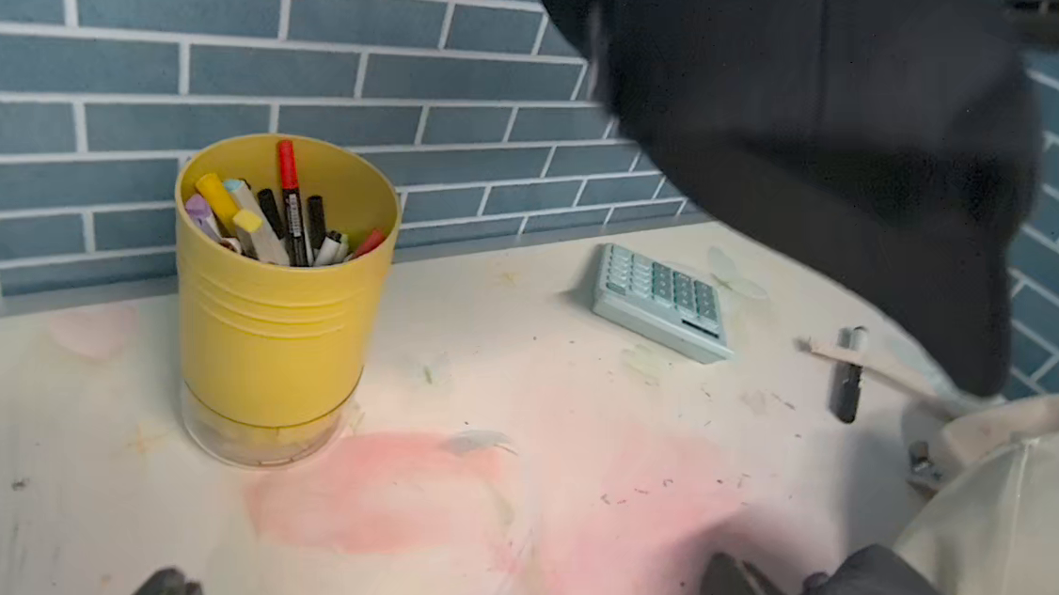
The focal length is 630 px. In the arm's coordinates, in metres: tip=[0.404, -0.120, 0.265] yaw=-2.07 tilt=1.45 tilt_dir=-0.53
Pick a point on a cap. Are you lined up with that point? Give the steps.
Cap: pixel (807, 1)
Where the gripper would land, going straight down: below the picture
Gap right in the picture ≈ 0.055 m
Gap up in the picture ≈ 0.075 m
Picture right, in the arm's axes = (cos(yaw), sin(yaw)) = (cos(-2.07), sin(-2.07)) = (-0.479, -0.878)
Picture up, in the arm's axes = (-sin(yaw), cos(yaw)) = (0.878, -0.479)
Move = gap right × picture right + gap up × picture up = 0.055 × (-0.479, -0.878) + 0.075 × (0.878, -0.479) = (0.040, -0.084) m
Target = tip + move = (0.404, -0.120) + (0.040, -0.084) = (0.444, -0.204) m
Distance to move = √(0.040² + (-0.084)²) = 0.093 m
Lined up (within 0.02 m)? 0.093 ≥ 0.02, so no
